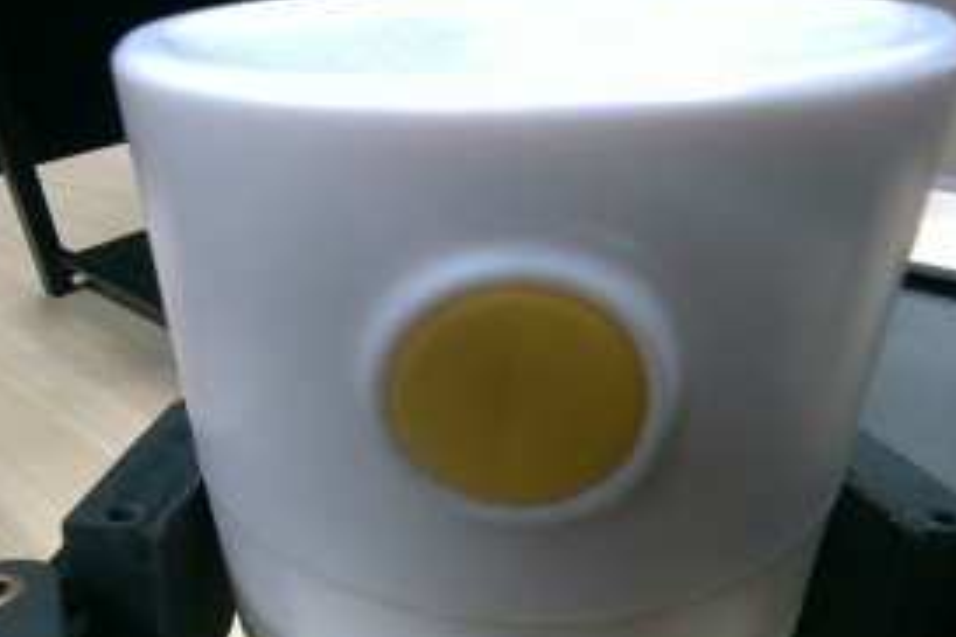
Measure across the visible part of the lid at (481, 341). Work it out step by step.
Physical size ≈ 5.2 cm
Opposite edges: (180, 341), (873, 341)
Size in pixels = 873 - 180 = 693 px
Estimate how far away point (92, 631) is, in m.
0.068
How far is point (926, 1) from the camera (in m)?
1.268
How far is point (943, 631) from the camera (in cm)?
7.0
